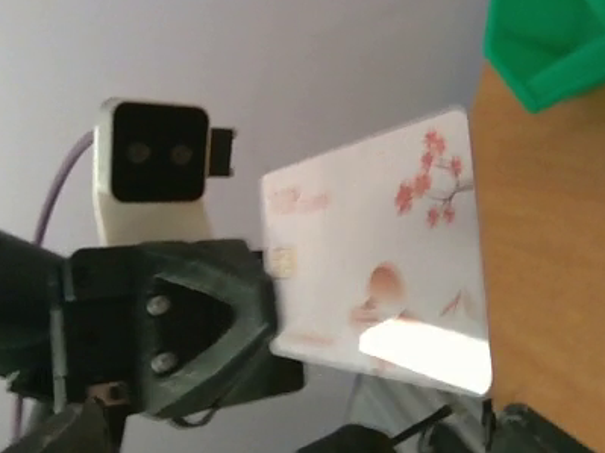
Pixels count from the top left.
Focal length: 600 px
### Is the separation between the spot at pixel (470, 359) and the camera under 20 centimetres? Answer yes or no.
yes

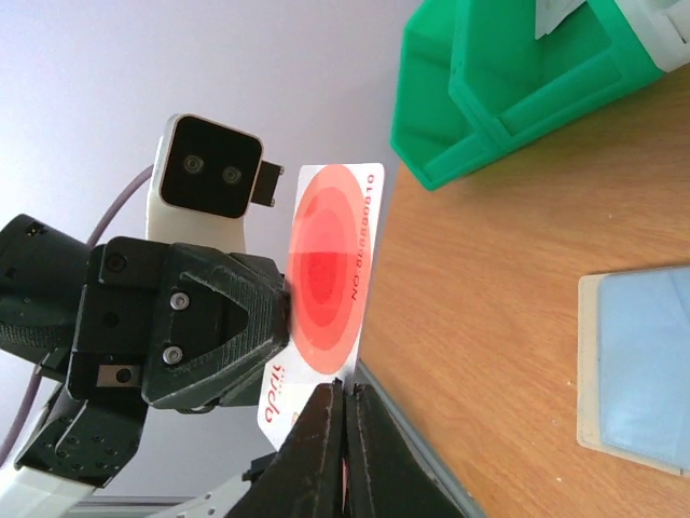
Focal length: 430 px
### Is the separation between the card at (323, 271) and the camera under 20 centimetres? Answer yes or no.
yes

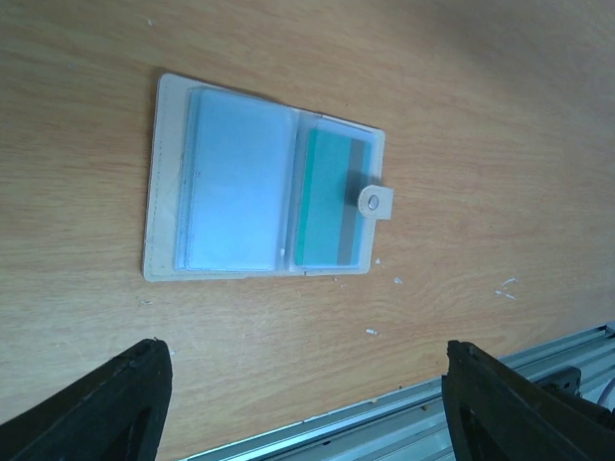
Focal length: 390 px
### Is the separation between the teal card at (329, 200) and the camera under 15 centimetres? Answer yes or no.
no

